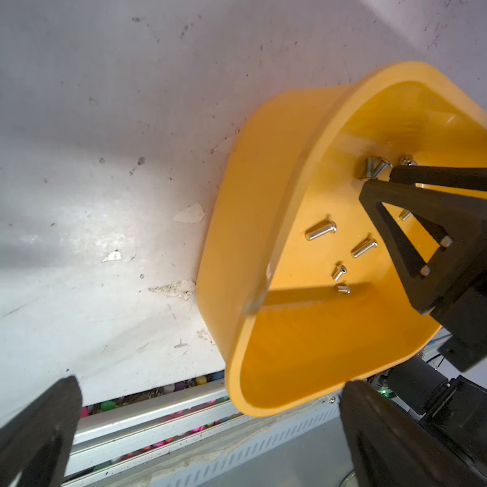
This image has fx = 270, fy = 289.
estimated depth of the screws = 20.4 cm
the screws L/R of the jaws = right
up-down alignment to the screws, tool frame = up: 0.2 cm
